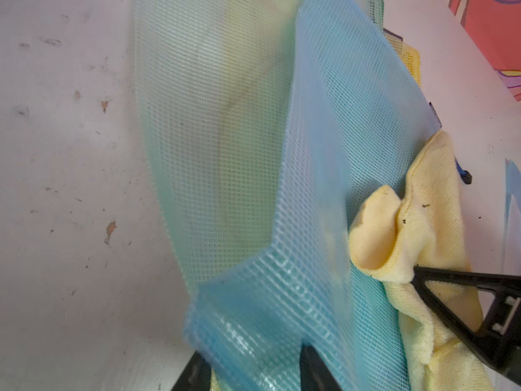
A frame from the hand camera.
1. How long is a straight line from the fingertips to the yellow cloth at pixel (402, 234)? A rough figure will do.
6 inches.
